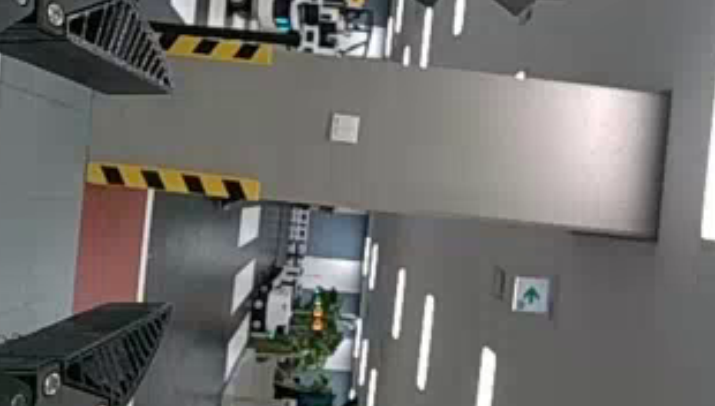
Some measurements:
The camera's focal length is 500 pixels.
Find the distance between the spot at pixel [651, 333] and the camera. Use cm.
~235.4 cm
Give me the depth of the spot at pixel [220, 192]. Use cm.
~227.2 cm
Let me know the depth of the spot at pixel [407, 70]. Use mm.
~2326 mm
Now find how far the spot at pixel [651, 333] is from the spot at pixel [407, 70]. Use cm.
~167.2 cm
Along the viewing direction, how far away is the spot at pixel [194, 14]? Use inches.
~142.3 in
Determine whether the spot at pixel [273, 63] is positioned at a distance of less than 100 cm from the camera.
No
